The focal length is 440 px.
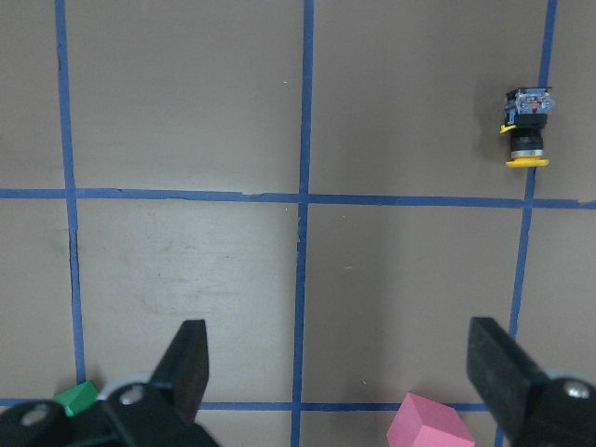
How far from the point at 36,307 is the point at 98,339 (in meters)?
0.072

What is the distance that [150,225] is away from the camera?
451mm

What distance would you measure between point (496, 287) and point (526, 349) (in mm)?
84

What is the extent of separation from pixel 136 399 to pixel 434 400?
18.37 inches

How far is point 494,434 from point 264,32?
1.675 ft

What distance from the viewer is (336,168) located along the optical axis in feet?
1.467

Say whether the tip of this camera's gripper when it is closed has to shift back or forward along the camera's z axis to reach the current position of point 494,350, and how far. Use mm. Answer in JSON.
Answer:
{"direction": "back", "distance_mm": 36}

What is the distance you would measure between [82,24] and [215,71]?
0.435 feet

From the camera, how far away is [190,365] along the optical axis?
0.405ft

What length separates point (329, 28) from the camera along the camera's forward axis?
1.392 feet

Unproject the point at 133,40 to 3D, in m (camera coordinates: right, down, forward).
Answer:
(-0.166, -0.175, 0.420)

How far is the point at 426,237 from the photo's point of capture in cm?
46.3

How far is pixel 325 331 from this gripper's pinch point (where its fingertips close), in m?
0.328

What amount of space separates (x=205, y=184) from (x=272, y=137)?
8.4 cm

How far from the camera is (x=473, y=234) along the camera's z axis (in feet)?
1.524

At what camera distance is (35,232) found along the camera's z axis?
0.448 metres

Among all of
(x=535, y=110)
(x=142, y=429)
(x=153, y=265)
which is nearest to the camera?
(x=142, y=429)

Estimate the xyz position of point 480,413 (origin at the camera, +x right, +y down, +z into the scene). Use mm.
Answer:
(202, 221, 499)

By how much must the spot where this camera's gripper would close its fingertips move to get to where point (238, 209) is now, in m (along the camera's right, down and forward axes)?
(-0.080, -0.051, 0.292)

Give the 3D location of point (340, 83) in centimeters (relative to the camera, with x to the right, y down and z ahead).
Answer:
(3.5, -13.8, 43.3)

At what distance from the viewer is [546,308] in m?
0.481

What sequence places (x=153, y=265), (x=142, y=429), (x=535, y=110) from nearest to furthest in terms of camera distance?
(x=142, y=429) → (x=535, y=110) → (x=153, y=265)

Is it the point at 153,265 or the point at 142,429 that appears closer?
the point at 142,429

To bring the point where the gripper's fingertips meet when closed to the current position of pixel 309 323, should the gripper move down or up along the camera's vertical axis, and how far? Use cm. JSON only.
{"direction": "down", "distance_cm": 7.2}

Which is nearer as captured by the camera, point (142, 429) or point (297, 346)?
point (142, 429)

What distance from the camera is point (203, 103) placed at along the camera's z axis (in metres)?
0.432
